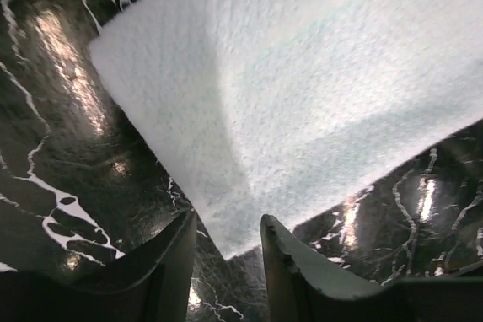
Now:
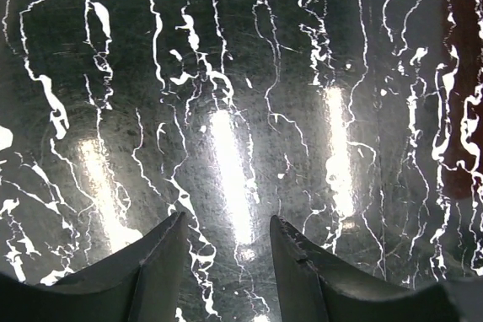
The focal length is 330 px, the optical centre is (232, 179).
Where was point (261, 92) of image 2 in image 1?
out of view
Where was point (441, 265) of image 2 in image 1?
out of view
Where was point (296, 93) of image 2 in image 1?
out of view
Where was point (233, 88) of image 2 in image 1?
out of view
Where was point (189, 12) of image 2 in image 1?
out of view
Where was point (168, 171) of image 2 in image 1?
[16, 163]
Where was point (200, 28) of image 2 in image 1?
out of view
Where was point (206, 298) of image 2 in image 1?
hidden
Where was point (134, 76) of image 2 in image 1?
out of view
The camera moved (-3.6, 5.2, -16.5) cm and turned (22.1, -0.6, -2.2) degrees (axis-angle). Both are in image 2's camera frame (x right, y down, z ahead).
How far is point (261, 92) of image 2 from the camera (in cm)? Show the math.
Match in image 1: out of view, so can't triangulate
Estimated depth ≈ 30.7 cm
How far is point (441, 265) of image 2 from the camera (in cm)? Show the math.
Match in image 1: out of view, so can't triangulate
Estimated depth ≈ 40.5 cm
